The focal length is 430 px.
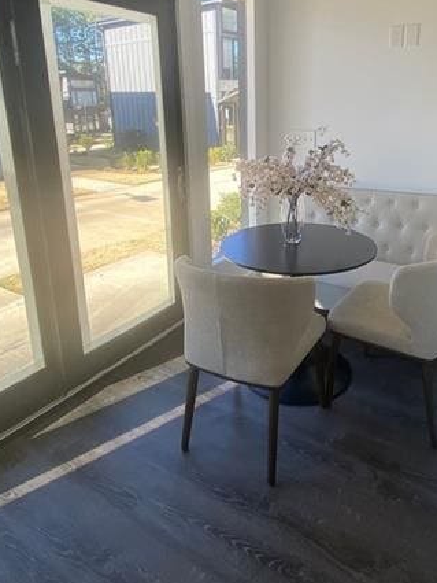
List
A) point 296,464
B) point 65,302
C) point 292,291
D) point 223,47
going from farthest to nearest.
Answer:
point 223,47
point 65,302
point 296,464
point 292,291

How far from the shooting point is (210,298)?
1710 millimetres

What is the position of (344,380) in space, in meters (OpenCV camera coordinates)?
(0.72, 0.48, 2.48)

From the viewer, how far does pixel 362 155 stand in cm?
309

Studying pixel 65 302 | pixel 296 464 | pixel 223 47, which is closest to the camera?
pixel 296 464

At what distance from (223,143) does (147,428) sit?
2.07 m

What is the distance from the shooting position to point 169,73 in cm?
254

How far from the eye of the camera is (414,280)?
5.72ft

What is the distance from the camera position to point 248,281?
1.61 metres

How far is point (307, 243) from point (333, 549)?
4.37 ft

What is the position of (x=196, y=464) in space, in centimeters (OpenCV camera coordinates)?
(-8, 72, 207)

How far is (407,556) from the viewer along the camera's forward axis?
1620mm

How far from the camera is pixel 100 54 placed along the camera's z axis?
7.29 feet

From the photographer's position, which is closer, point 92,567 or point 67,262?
point 92,567

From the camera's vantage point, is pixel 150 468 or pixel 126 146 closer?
pixel 150 468

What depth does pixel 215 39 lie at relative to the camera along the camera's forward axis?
9.62 ft

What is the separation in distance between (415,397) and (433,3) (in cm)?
245

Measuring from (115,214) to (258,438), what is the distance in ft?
4.71

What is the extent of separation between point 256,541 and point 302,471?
35 centimetres

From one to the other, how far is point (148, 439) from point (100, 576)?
60 cm

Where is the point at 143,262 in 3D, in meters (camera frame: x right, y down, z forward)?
(-0.47, -0.21, 2.87)

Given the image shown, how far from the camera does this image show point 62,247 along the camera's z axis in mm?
2290

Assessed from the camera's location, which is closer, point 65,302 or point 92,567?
point 92,567
